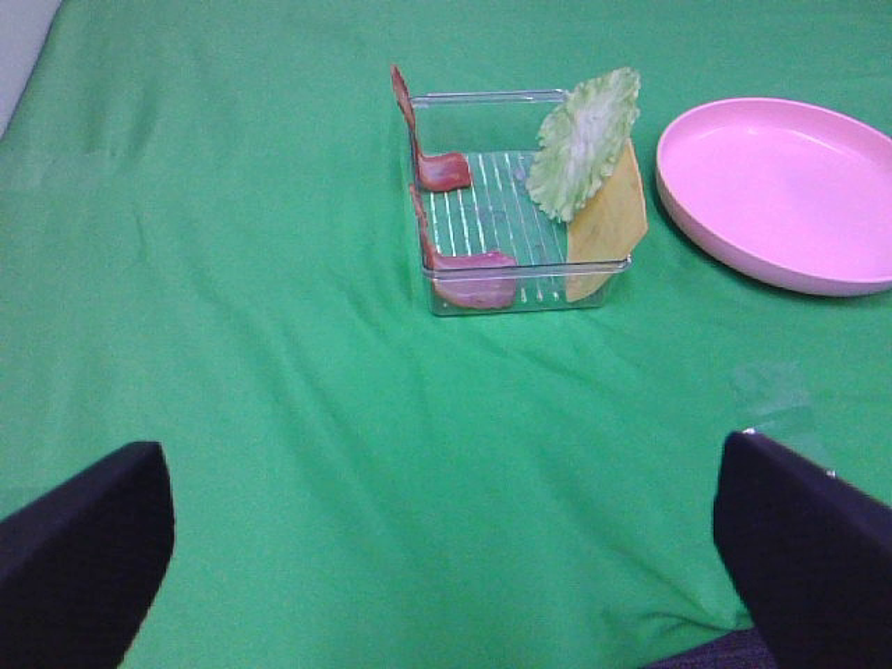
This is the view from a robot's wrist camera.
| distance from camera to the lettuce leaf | 20.0 inches |
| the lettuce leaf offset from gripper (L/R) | right 4.3 inches |
